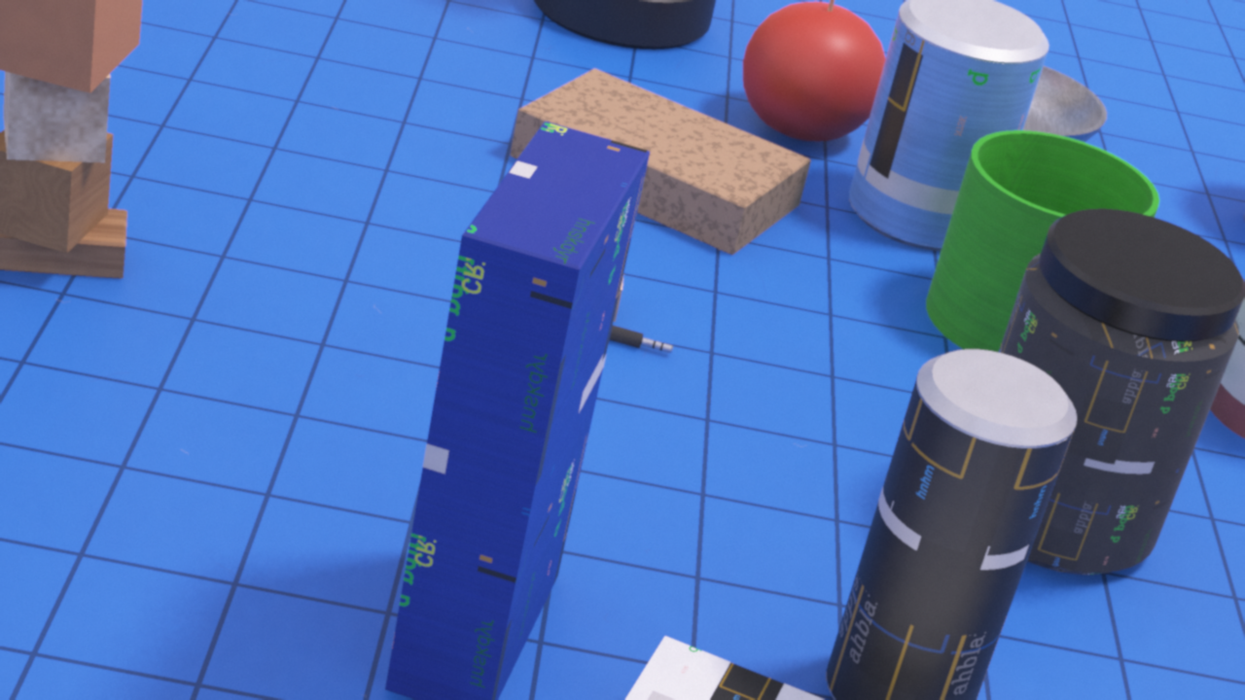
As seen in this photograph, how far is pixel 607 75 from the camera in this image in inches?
43.13

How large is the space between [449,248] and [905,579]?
1.114 feet

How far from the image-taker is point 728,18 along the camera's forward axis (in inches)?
49.66

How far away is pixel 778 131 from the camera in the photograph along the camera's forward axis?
1.13 metres

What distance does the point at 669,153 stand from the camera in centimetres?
103.3

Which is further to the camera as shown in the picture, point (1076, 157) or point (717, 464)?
point (1076, 157)

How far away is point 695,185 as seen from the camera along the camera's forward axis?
100.9cm

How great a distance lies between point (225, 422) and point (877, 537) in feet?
0.87

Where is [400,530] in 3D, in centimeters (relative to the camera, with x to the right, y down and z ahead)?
(-8.2, 6.7, 78.7)

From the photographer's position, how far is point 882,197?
105.0 centimetres

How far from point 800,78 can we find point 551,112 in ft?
0.45

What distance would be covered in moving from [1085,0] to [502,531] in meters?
0.86

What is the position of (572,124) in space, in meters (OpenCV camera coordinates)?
(-0.024, -0.110, 1.039)

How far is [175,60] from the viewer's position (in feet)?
3.54

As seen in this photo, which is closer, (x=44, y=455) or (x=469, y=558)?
(x=469, y=558)

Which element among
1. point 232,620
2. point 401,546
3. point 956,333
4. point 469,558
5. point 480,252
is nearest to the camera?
point 480,252

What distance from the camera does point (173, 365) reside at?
85.0 centimetres
